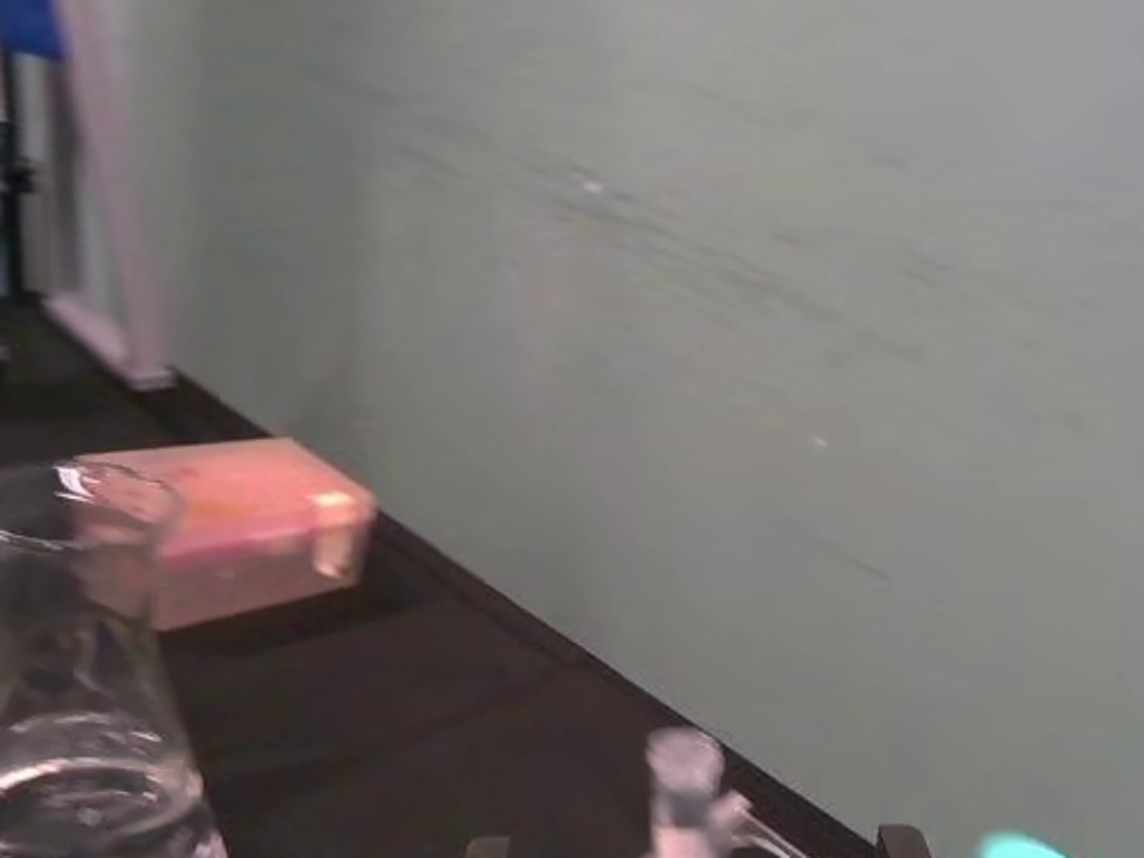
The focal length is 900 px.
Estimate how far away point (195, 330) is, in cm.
129.6
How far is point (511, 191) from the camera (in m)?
0.907
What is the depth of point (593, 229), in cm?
86.2
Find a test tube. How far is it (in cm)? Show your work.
Position in the image: (687, 760)
Edge pixels: (653, 840), (712, 840)
Apparent size = 712 - 653 = 59 px
Actual size ≈ 1.6 cm
Distance = focal length × actual size / apparent size = 900 × 1.6 / 59 = 24.4 cm
